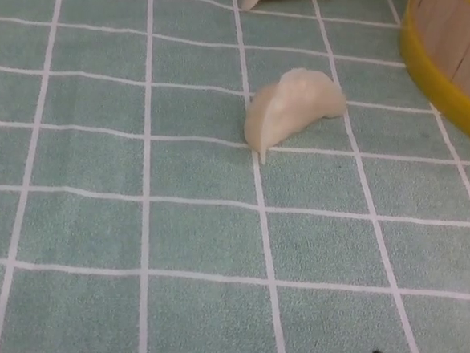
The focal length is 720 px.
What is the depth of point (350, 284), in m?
0.27
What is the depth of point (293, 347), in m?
0.25
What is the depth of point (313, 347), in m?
0.25
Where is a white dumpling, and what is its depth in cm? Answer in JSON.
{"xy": [301, 99], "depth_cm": 32.9}
